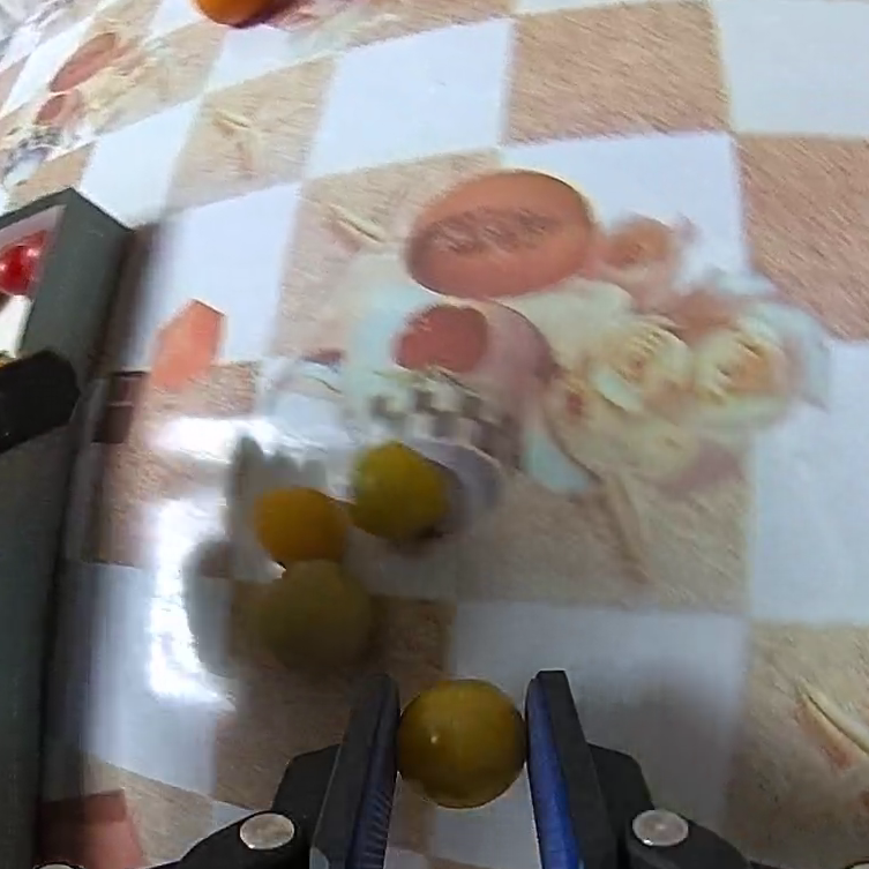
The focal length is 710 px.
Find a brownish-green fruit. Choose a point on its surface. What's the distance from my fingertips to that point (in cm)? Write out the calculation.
Where the fingertips would meet: pixel (463, 713), depth ≈ 12.9 cm
Brownish-green fruit: pixel (312, 617), depth ≈ 15.5 cm
Ahead = object depth − fingertip depth = 15.5 − 12.9 = 2.6 cm
Right of the fingertips ≈ -3.4 cm
Down from the fingertips ≈ -1.4 cm
Distance = √(ahead² + right² + down²) = √(2.6² + (-3.4)² + (-1.4)²) = 4.5 cm
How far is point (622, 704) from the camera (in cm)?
14.8
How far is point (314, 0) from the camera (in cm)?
23.2
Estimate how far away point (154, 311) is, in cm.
22.0
